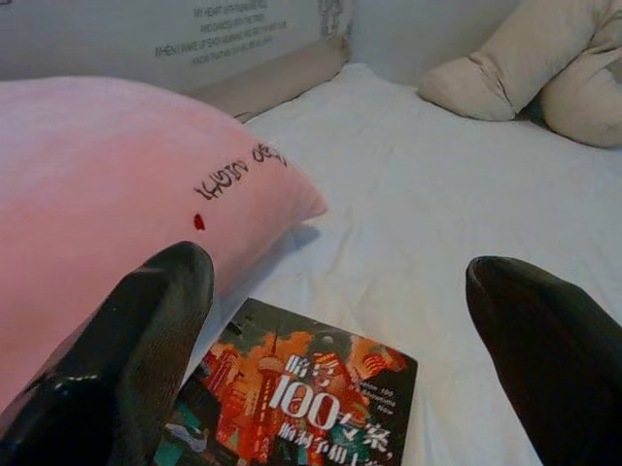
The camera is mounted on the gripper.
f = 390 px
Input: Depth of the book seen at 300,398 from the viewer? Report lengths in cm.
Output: 26.7 cm
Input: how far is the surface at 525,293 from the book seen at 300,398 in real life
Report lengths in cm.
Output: 22.0 cm
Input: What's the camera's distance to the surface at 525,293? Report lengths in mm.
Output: 78 mm
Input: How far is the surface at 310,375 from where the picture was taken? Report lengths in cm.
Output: 28.3 cm
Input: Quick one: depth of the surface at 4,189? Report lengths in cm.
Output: 19.8 cm
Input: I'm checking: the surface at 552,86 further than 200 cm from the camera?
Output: No
